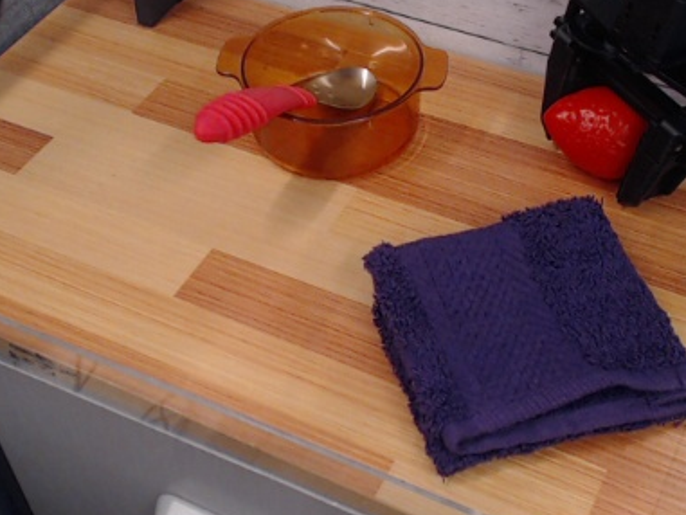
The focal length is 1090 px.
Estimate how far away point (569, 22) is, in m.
0.481
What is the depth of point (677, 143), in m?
0.437
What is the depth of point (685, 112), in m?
0.440
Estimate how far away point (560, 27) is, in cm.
47.9
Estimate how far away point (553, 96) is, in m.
0.494
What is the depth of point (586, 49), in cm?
47.9
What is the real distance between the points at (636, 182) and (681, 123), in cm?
3.5
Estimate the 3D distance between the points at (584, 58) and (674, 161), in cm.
6.7
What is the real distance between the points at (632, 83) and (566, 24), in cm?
4.2
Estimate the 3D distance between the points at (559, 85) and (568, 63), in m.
0.013
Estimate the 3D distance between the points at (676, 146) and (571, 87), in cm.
6.9
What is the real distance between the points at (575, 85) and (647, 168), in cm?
5.9
